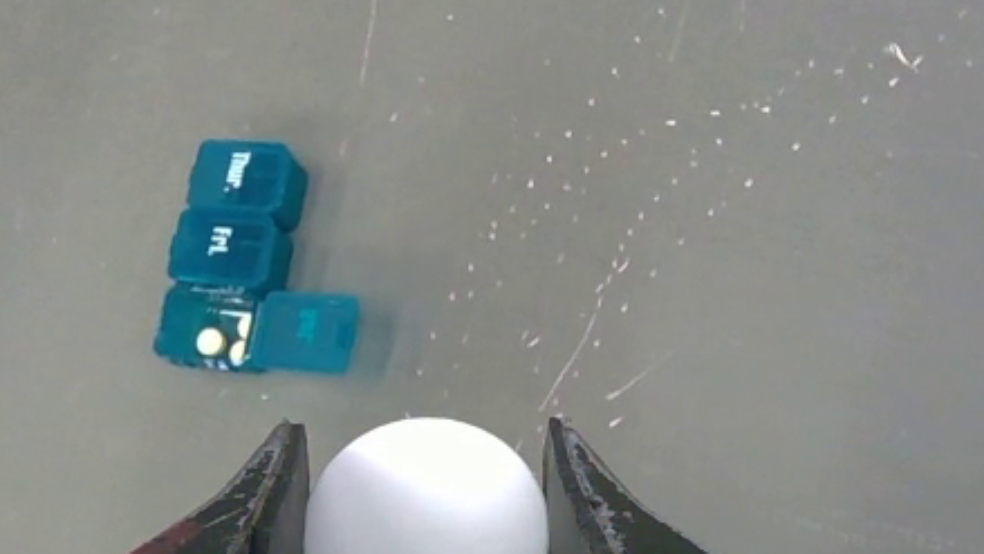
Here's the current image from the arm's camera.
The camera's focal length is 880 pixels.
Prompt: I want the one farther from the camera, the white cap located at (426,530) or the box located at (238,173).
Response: the box

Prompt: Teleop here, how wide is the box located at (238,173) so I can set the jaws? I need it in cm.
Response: 2.8 centimeters

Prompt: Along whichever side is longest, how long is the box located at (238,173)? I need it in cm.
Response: 4.3 centimeters

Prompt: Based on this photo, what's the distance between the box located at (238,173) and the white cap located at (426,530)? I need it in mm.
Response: 232 millimeters

